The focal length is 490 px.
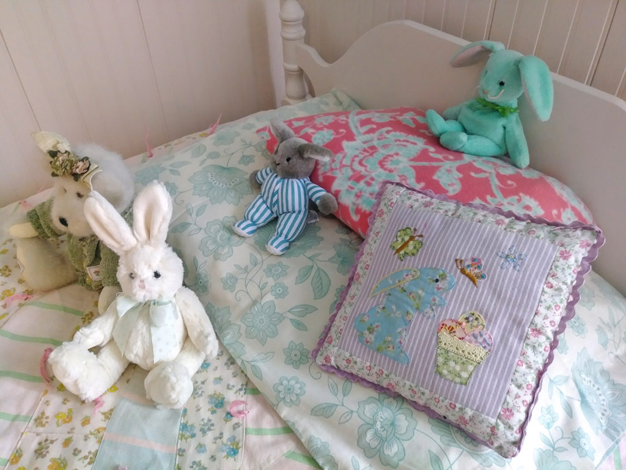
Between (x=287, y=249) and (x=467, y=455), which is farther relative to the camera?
(x=287, y=249)

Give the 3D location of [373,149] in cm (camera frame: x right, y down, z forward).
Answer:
(14, -20, 113)

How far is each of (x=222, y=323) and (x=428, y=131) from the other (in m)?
0.65

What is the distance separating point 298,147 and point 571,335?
2.16ft

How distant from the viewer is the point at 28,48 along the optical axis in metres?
1.41

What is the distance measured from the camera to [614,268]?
1.04 metres

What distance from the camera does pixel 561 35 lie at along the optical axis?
1052mm

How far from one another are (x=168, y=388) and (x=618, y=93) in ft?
3.43

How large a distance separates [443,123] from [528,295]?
51cm

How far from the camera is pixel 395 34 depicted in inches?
52.1

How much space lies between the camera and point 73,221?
3.38 ft

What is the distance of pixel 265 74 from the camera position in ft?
6.41

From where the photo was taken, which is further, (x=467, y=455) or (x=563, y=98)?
(x=563, y=98)

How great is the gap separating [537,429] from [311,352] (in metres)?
0.39

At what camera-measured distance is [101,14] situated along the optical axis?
1486 mm

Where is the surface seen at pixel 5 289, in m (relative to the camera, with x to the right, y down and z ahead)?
(-0.71, 0.13, 1.15)

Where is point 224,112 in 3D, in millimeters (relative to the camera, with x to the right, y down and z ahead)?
(-344, -472, 1914)

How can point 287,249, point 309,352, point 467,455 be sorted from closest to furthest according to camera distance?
point 467,455
point 309,352
point 287,249

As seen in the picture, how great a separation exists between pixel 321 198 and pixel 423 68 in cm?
48

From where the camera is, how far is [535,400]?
74cm

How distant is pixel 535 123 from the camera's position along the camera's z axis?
3.49 ft

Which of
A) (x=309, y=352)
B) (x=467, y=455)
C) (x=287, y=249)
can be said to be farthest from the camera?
(x=287, y=249)

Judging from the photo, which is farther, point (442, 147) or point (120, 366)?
point (442, 147)
